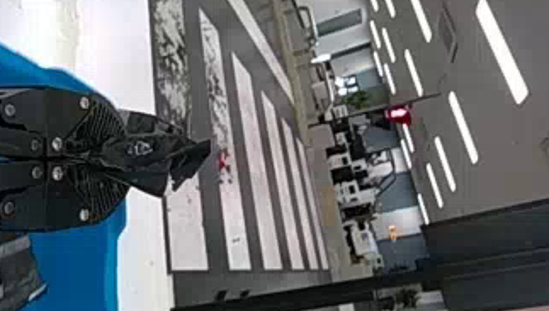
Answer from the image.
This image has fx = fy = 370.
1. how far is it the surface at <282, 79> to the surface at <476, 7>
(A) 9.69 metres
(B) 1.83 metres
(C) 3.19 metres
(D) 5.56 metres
C
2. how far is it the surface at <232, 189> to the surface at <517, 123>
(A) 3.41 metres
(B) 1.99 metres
A
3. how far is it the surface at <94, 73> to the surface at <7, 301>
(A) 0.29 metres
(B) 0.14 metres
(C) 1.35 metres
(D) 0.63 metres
A
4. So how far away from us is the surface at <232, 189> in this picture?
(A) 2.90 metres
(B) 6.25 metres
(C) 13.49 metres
A
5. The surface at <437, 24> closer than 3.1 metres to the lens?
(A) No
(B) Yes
A
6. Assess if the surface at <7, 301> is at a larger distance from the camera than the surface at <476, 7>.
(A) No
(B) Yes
A
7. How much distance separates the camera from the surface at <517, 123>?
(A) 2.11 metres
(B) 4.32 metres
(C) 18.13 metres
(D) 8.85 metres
B
